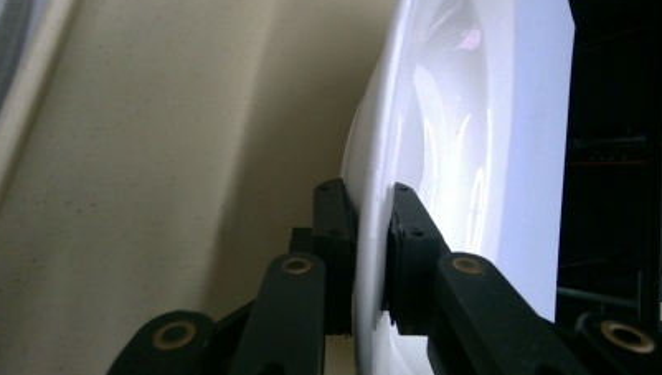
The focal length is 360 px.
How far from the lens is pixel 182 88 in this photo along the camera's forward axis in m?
0.10

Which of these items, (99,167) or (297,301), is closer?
(297,301)

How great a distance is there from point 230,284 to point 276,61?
80mm

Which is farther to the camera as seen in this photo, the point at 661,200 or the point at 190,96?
the point at 661,200

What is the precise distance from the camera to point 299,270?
71 millimetres

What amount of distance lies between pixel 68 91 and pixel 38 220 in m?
0.03

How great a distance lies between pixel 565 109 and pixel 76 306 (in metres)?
0.62

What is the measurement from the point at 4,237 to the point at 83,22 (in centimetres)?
5.3

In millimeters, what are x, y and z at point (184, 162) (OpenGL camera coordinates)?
(-43, 7, -105)

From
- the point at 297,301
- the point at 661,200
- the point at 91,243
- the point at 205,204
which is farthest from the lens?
the point at 661,200

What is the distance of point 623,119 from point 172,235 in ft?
6.39

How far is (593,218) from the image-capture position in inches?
66.57

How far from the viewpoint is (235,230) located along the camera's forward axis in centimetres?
11.9

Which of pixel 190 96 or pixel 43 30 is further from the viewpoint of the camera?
pixel 190 96

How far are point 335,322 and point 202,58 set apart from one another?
86 millimetres

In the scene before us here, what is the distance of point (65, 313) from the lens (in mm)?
84

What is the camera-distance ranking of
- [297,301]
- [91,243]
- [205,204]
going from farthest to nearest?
[205,204] > [91,243] > [297,301]

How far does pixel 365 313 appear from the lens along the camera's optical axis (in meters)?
0.07

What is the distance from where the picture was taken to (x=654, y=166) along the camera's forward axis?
1080mm

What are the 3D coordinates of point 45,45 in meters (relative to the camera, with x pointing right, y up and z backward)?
(-0.063, 0.031, -0.078)

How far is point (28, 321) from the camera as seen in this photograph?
79mm

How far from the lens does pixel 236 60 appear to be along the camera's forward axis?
0.12 m

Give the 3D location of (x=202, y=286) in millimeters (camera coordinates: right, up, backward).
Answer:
(-40, -31, -110)
